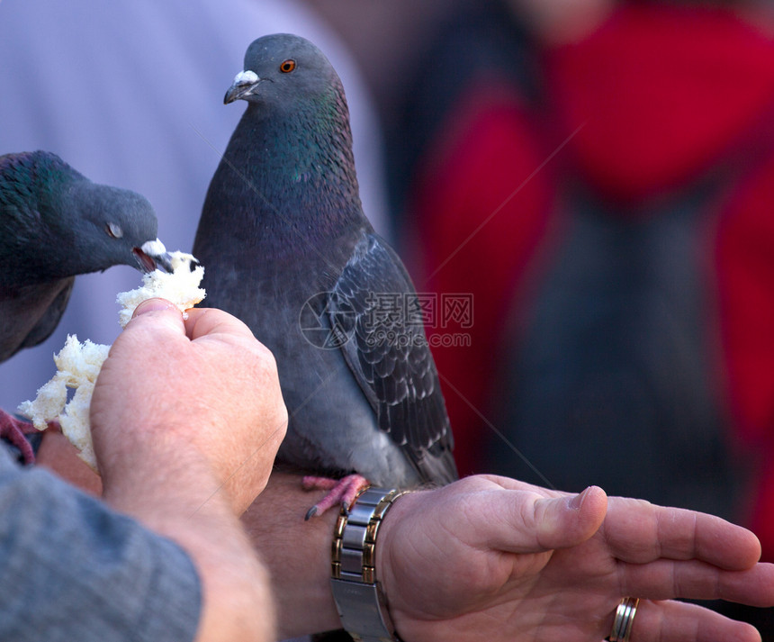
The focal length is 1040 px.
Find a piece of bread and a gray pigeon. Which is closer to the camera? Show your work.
Piece of bread: at (93, 355), depth ~ 39.9 cm
Gray pigeon: at (319, 279), depth ~ 49.1 cm
Compare the depths: 39.9 < 49.1
Answer: piece of bread
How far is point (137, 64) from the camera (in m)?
0.480
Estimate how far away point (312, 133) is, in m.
0.485
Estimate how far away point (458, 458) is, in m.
0.568
